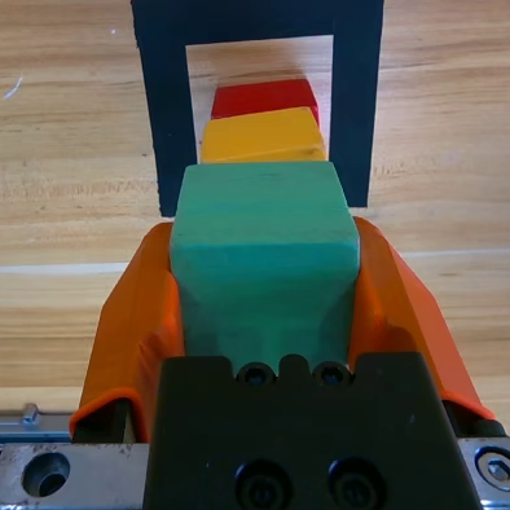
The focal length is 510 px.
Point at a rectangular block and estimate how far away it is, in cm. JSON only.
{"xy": [264, 237], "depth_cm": 11.0}
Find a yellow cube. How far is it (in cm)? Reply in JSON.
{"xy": [273, 135], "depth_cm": 16.6}
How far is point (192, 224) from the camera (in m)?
0.117
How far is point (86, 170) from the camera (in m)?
0.245
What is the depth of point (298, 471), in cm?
6.3
